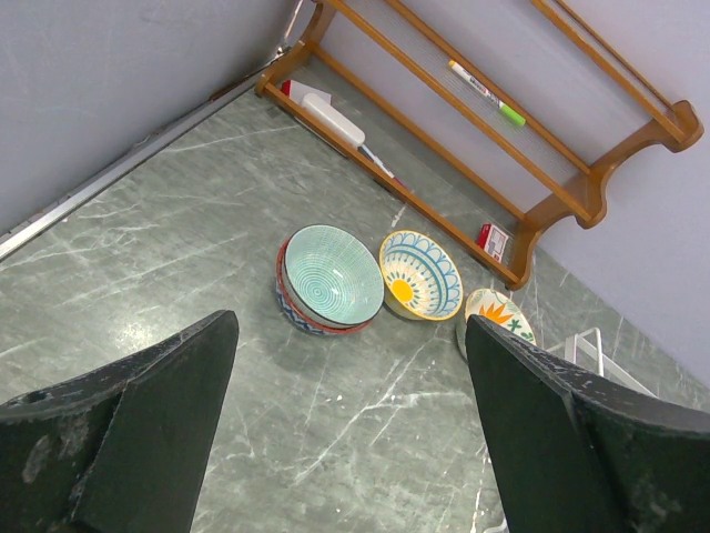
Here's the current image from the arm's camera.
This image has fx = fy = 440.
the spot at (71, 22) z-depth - 29.9cm
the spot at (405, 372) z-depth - 50.3cm
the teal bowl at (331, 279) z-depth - 45.8cm
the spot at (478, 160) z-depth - 75.7cm
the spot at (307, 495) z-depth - 38.0cm
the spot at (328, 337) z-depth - 47.3cm
